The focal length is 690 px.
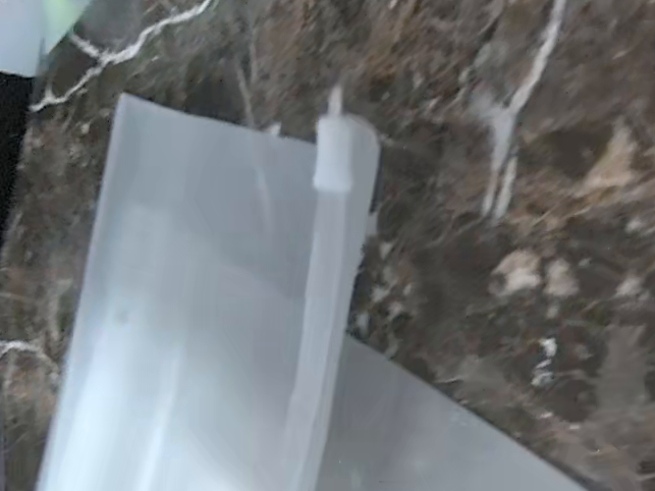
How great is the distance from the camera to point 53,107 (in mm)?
527

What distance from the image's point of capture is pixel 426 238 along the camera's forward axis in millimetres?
209

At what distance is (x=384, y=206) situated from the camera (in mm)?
230

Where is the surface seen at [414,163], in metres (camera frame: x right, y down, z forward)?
(0.029, -0.022, 0.222)

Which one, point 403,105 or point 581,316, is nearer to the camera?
point 581,316

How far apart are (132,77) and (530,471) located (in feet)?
1.09

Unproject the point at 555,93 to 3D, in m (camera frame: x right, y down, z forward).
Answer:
(0.061, -0.036, 0.183)

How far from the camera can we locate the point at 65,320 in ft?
1.45

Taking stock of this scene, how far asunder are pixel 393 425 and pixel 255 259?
4.08 inches

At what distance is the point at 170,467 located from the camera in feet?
1.01

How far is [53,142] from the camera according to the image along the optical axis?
1.687 ft

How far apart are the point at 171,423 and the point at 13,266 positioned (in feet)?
0.90

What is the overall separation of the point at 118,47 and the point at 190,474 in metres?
0.25

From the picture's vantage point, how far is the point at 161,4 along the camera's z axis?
41.0 centimetres

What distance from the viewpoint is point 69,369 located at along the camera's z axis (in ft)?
1.37

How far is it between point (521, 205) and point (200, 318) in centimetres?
16.9

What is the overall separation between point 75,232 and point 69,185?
0.114 feet

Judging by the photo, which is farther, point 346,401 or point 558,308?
point 346,401

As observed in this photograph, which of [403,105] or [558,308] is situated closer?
[558,308]

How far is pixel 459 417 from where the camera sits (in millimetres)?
182

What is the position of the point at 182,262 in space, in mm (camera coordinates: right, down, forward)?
(-61, 10, 332)
